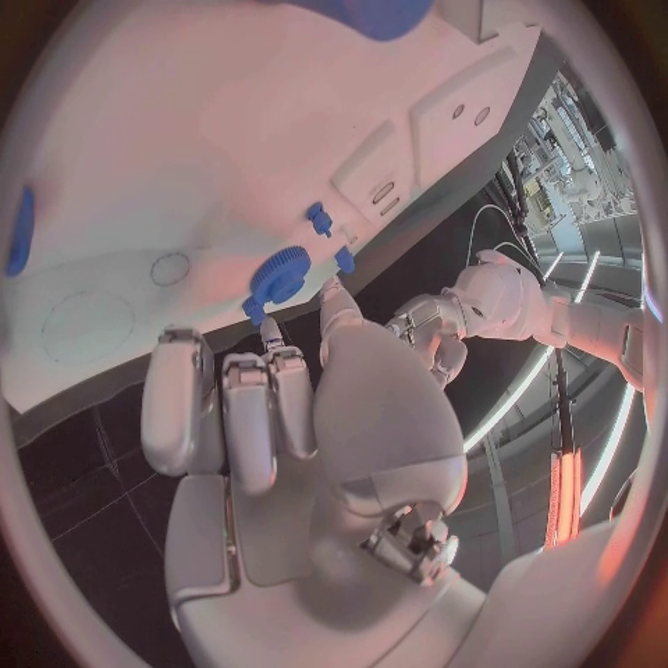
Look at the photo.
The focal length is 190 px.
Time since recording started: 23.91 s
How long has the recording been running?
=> 23.91 s
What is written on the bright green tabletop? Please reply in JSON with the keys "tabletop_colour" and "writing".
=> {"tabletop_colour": "pale pinkish white, not bright green", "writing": "no readable writing visible"}
What's nearer the camera in this picture, pixel x=352, y=194 or the gear @ x=280, y=279?
=> Pixel x=352, y=194.
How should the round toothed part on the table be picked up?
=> Grip it gently by opposite edges.
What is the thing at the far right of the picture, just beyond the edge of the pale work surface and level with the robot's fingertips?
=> It is another white robotic arm with a jointed hand.
